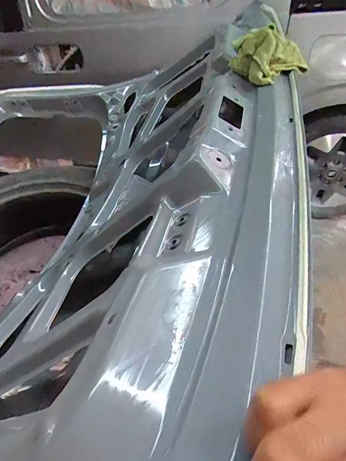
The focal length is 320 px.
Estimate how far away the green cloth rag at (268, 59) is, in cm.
59.9
